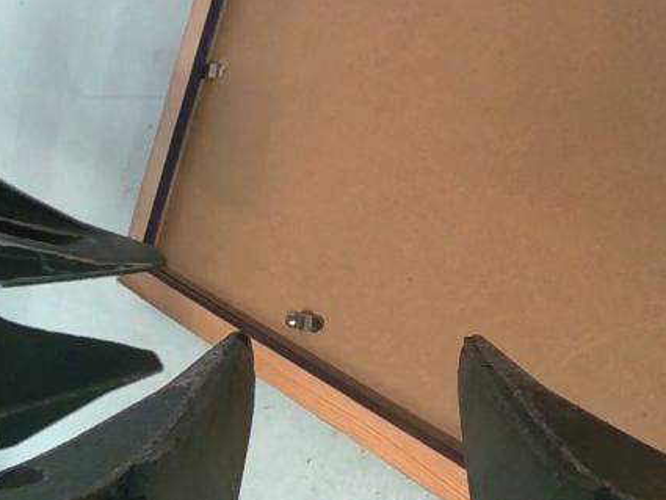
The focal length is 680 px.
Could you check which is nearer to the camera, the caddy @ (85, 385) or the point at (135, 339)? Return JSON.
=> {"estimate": null}
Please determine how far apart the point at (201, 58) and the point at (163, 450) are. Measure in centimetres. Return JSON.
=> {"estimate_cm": 33.4}
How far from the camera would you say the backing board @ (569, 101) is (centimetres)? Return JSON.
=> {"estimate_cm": 24.7}
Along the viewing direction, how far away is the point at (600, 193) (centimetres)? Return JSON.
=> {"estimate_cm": 23.6}
